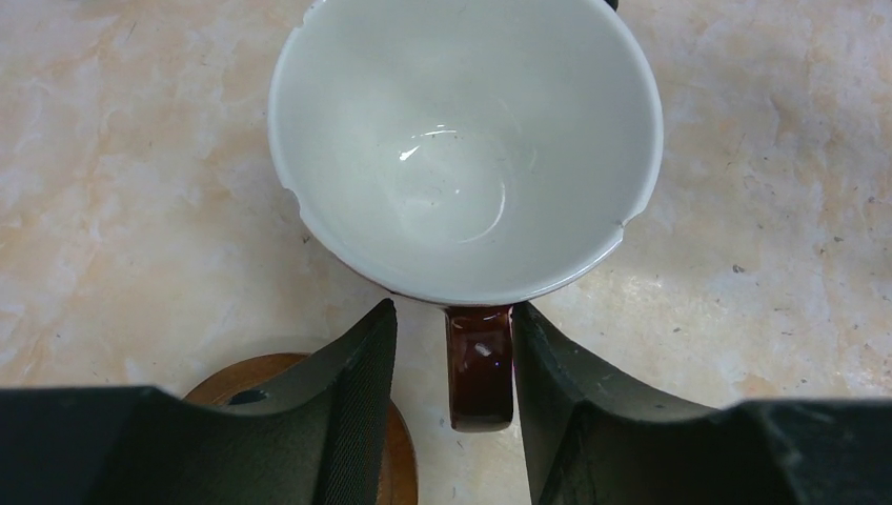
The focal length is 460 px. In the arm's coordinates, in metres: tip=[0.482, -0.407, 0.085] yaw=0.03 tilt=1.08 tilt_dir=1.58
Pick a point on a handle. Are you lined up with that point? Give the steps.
Handle: at (478, 368)
Spot straight below the gripper: (453, 311)
Error right in the picture ≈ 0.005 m
Error up in the picture ≈ -0.017 m
Picture right, in the arm's axes = (cos(yaw), sin(yaw)) = (cos(0.03), sin(0.03)) = (1.000, 0.030)
Picture up, in the arm's axes = (-sin(yaw), cos(yaw)) = (-0.030, 1.000)
Move = error right × picture right + error up × picture up = 0.005 × (1.000, 0.030) + (-0.017) × (-0.030, 1.000) = (0.006, -0.017) m
Goal = tip + move = (0.482, -0.407) + (0.006, -0.017) = (0.488, -0.424) m
Distance to move = √(0.006² + (-0.017)²) = 0.018 m
Lined up (within 0.02 m)? 0.018 < 0.02, so yes
